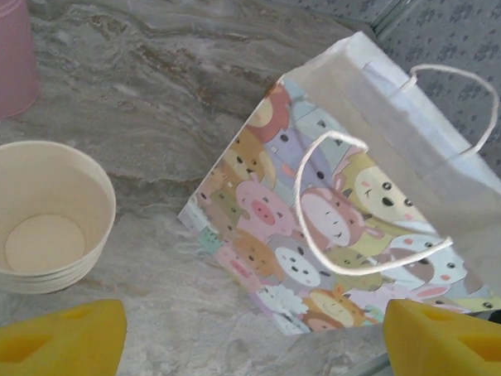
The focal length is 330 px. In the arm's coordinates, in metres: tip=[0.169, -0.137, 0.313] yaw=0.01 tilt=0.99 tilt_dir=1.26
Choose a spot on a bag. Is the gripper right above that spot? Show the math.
Bag: at (348, 202)
Where the gripper would land: (127, 346)
Gap right in the image ≈ 0.104 m
Gap up in the image ≈ 0.087 m
Image right, in the arm's axes = (cos(yaw), sin(yaw)) = (cos(0.01), sin(0.01)) = (1.000, 0.010)
Image up, in the arm's axes = (-sin(yaw), cos(yaw)) = (-0.010, 1.000)
Move = gap right * image right + gap up * image up = 0.104 * (1.000, 0.010) + 0.087 * (-0.010, 1.000) = (0.103, 0.088) m
New position = tip + move = (0.169, -0.137) + (0.103, 0.088) = (0.272, -0.049) m
Distance to move = sqrt(0.103^2 + 0.088^2) = 0.135 m
Lined up (within 0.02 m)? 0.135 >= 0.02, so no
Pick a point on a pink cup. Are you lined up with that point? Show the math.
Pink cup: at (9, 69)
Where the gripper would land: (127, 346)
Gap right in the image ≈ -0.167 m
Gap up in the image ≈ 0.249 m
Image right, in the arm's axes = (cos(yaw), sin(yaw)) = (cos(0.01), sin(0.01)) = (1.000, 0.010)
Image up, in the arm's axes = (-sin(yaw), cos(yaw)) = (-0.010, 1.000)
Move = gap right * image right + gap up * image up = -0.167 * (1.000, 0.010) + 0.249 * (-0.010, 1.000) = (-0.169, 0.247) m
New position = tip + move = (0.169, -0.137) + (-0.169, 0.247) = (0.000, 0.110) m
Distance to move = sqrt((-0.169)^2 + 0.247^2) = 0.299 m
Lined up (within 0.02 m)? 0.299 >= 0.02, so no
